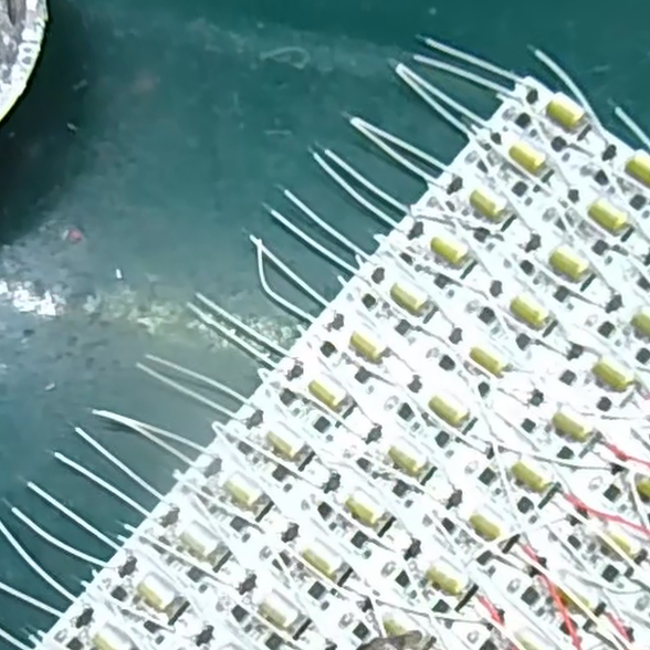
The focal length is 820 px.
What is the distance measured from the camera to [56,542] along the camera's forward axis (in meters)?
0.267

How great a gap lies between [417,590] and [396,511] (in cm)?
2.7

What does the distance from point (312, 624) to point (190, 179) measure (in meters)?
0.166

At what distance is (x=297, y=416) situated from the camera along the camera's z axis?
0.285m

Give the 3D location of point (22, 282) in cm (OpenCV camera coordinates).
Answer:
(-11.2, -1.6, 29.6)

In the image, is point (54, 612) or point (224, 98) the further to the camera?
point (224, 98)

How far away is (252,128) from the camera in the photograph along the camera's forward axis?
0.314 m

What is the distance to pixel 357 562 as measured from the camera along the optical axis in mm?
273

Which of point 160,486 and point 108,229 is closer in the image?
point 160,486

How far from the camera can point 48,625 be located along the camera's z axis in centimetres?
26.2

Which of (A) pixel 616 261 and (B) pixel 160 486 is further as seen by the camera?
(A) pixel 616 261

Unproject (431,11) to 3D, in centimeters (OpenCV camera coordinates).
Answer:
(3.8, -11.6, 33.0)

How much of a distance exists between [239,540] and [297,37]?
0.189 metres

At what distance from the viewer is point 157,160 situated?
312 millimetres

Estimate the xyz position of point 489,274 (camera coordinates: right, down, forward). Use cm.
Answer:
(5.7, -1.7, 30.3)

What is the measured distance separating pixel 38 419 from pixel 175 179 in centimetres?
10.3

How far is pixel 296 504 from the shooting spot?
0.278m

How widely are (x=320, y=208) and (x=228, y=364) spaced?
0.066m

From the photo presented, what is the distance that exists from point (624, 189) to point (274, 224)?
124 millimetres

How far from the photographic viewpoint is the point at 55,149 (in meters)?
0.310

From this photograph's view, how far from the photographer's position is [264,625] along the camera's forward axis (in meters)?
0.265
